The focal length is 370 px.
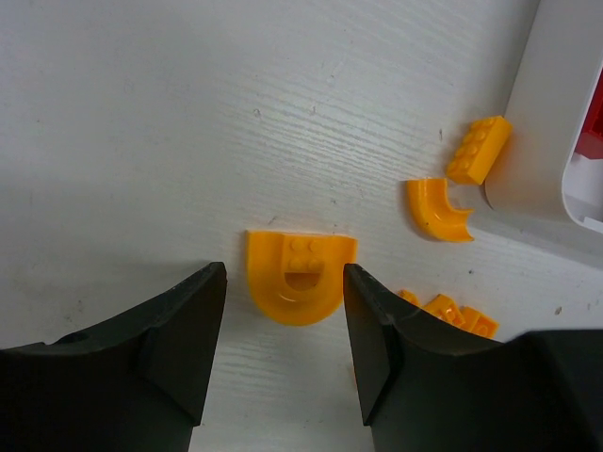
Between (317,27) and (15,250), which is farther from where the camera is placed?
(317,27)

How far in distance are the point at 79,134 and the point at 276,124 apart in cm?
7.3

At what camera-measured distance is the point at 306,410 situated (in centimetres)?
17.3

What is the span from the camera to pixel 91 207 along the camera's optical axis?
136 mm

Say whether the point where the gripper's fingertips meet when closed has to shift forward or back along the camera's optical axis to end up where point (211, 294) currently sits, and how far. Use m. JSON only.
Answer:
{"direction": "back", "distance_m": 0.023}

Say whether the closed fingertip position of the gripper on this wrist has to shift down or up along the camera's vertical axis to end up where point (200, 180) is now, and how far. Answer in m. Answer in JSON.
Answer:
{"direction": "up", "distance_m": 0.036}

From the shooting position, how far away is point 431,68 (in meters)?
0.17

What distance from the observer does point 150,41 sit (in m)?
0.14

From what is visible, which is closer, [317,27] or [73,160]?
[73,160]

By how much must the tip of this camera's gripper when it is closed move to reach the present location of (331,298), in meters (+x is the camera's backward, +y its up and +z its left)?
(-0.011, -0.013, -0.018)

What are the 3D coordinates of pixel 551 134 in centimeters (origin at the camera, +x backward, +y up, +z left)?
(-15.3, 4.1, -10.4)

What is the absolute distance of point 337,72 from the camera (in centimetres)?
15.7

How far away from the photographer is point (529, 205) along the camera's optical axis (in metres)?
0.16

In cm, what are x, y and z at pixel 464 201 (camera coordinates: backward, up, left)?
(-18.4, 1.5, -8.1)

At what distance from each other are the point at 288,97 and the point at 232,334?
10.3cm

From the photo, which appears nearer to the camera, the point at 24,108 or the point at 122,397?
the point at 122,397

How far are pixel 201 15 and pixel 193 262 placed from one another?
9.5 cm

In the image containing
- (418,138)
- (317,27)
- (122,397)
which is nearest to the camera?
(122,397)

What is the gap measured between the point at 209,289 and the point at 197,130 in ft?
0.21

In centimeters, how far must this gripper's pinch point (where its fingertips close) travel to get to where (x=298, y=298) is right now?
1.4

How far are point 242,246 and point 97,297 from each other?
59 millimetres

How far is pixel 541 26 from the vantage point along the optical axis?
0.17 metres

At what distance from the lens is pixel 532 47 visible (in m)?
0.18

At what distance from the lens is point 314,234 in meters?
0.16

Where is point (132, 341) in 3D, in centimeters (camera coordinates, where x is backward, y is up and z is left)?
(-7.1, -2.1, 3.3)

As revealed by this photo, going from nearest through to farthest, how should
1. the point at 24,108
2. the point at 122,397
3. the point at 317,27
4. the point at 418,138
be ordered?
the point at 122,397 < the point at 24,108 < the point at 317,27 < the point at 418,138
